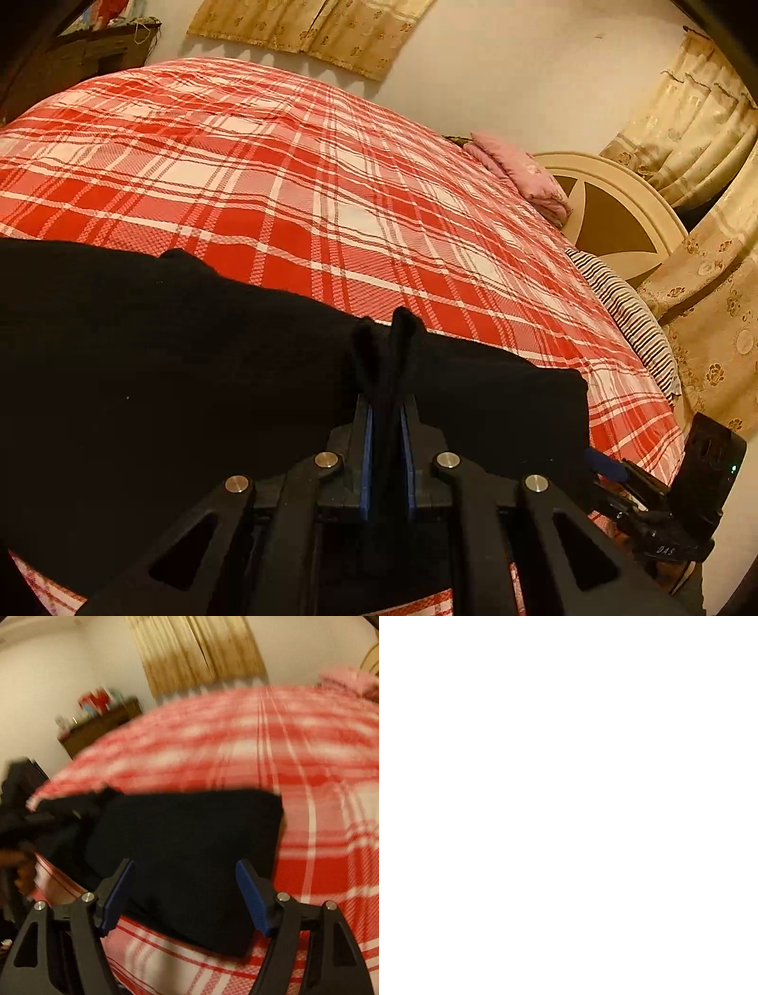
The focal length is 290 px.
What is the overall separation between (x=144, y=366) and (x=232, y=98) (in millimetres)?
498

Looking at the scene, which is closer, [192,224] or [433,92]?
[192,224]

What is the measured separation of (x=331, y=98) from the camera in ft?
2.117

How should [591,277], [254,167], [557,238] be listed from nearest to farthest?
[254,167], [591,277], [557,238]

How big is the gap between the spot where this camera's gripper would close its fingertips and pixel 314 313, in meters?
0.051

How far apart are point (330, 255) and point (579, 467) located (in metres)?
0.262

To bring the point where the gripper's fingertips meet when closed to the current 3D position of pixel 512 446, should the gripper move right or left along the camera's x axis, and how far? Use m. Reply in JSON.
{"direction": "right", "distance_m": 0.081}

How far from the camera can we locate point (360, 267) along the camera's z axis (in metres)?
0.210

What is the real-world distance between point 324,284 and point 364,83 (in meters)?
2.188

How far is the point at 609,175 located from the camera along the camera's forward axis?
97.7 cm

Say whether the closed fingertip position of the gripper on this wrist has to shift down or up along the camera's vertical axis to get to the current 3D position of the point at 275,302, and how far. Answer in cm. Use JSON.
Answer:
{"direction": "up", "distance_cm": 4.6}

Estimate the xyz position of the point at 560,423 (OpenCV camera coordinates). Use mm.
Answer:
(143, 77, 192)

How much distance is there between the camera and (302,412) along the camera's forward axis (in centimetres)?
10.8

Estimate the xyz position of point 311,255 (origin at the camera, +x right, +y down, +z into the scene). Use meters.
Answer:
(-0.048, -0.048, 0.190)

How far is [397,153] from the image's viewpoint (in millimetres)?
483

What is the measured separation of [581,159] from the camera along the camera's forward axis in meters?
1.137

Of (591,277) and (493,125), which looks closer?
(591,277)

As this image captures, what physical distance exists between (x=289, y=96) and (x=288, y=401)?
0.672 meters

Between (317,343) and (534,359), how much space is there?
0.734 feet

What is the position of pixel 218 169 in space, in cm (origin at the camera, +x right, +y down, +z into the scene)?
(-14.2, -13.8, 19.8)

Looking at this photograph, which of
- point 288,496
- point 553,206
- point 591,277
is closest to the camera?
point 288,496

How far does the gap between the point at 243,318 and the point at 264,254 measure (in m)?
0.072

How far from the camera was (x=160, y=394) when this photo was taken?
87 millimetres

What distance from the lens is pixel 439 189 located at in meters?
0.444

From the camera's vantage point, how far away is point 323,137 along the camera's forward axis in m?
0.363

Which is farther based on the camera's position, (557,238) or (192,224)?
(557,238)

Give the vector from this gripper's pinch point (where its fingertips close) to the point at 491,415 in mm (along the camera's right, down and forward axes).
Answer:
(65, 16, 26)
